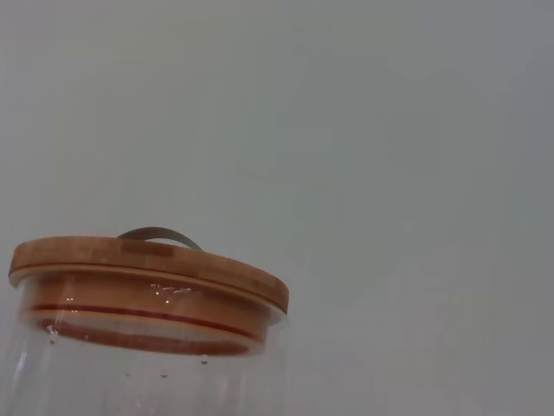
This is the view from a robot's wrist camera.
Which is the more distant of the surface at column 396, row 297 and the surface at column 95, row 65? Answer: surface at column 95, row 65
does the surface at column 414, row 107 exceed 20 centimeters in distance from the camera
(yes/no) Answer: yes
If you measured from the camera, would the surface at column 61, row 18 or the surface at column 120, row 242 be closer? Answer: surface at column 120, row 242
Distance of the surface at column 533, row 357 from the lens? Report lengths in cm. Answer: 37.8
